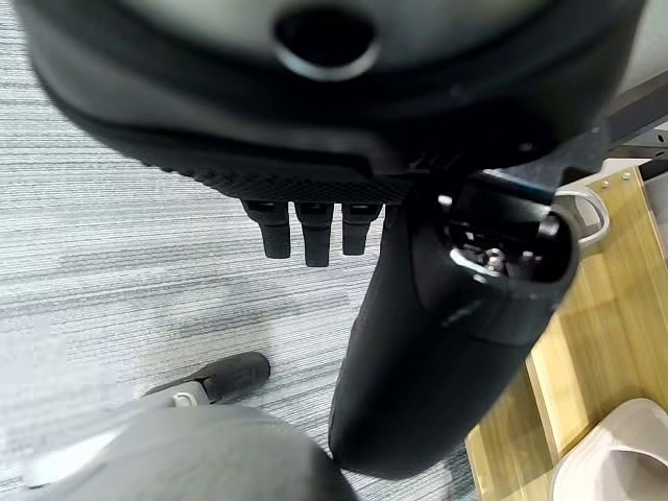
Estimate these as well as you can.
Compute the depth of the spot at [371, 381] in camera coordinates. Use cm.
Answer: around 7.0 centimetres
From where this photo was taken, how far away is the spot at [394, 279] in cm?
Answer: around 6.1 centimetres
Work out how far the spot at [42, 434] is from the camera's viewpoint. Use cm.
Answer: around 44.5 centimetres
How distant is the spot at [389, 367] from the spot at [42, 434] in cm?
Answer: around 62.7 centimetres
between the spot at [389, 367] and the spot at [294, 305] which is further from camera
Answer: the spot at [294, 305]
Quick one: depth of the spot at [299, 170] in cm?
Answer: around 6.3 centimetres
